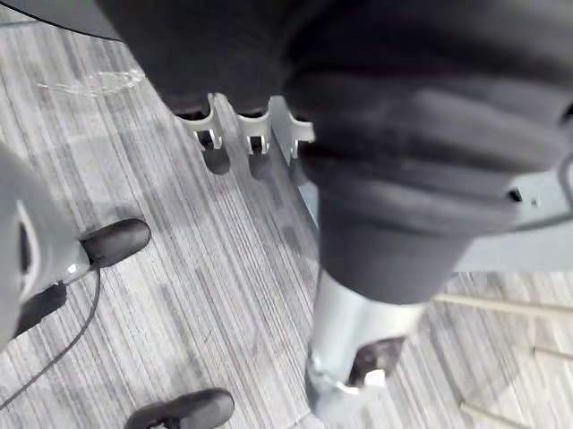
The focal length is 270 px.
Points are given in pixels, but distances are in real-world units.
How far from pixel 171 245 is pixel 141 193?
0.407ft

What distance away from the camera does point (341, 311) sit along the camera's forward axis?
6.7 cm

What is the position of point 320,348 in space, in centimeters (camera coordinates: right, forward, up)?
(0.8, 7.9, -3.7)

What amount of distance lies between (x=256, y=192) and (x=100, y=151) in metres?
0.32

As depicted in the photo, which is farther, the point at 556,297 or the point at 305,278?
the point at 556,297

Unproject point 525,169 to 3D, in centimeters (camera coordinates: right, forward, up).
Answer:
(4.3, 5.0, 1.0)

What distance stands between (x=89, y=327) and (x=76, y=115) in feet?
1.36

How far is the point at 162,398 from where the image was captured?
21.22 inches

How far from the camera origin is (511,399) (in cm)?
87.0

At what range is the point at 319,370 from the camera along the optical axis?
82mm

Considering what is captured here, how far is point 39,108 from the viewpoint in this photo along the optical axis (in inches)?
20.47

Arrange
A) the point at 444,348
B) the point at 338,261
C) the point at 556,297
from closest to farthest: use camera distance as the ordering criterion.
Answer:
the point at 338,261 < the point at 444,348 < the point at 556,297

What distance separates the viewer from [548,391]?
3.109 ft

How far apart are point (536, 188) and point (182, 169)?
595 mm

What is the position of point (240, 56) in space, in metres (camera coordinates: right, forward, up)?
(-0.012, 0.064, 0.039)

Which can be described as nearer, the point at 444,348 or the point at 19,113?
the point at 19,113

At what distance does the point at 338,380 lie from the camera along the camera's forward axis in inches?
3.10

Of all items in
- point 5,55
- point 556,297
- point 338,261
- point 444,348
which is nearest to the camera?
point 338,261

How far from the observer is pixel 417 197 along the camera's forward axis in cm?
5.0

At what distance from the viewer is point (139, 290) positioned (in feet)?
1.79

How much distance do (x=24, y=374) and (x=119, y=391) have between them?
160mm

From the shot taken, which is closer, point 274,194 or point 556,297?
point 274,194

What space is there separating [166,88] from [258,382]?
64.9 centimetres
